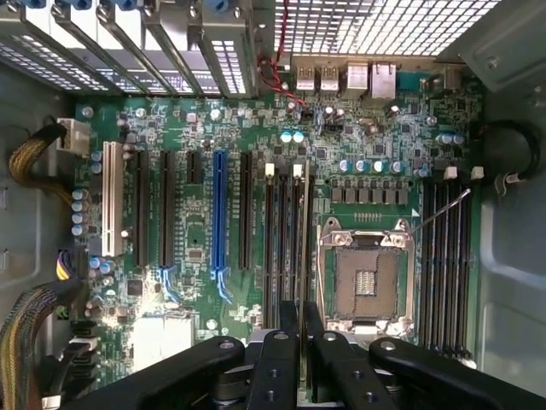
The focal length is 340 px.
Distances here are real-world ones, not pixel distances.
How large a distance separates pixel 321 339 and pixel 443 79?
22.8 centimetres

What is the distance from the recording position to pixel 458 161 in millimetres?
263

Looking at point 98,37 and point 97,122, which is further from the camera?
point 97,122

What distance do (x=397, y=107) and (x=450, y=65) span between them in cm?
4.4

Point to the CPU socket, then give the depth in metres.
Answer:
(367, 282), 0.265 metres

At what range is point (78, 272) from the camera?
25.1cm

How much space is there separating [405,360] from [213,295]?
19.4cm

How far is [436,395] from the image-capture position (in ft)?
0.28

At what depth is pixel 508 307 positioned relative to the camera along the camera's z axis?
236 millimetres

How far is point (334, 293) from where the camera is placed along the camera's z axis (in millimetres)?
264

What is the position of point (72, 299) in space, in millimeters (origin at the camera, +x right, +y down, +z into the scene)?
(-125, 56, 208)

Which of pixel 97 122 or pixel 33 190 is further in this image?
pixel 97 122

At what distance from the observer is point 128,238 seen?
265 millimetres

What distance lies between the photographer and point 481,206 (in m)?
0.27

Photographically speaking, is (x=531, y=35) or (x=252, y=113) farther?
(x=252, y=113)

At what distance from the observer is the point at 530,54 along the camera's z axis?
0.564 feet

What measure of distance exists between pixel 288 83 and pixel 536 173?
0.18m

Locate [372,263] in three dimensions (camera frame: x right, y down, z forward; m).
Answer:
(0.079, 0.043, 0.264)
